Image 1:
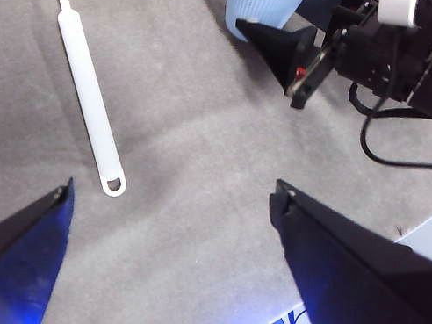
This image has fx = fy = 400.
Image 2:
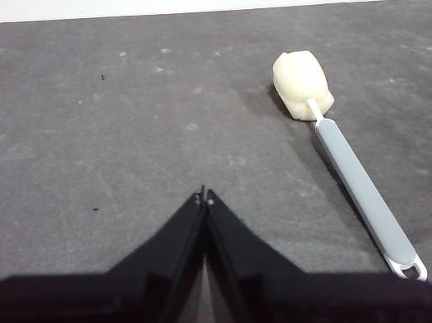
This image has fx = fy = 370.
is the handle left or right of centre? Right
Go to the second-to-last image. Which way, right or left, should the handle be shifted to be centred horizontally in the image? Right
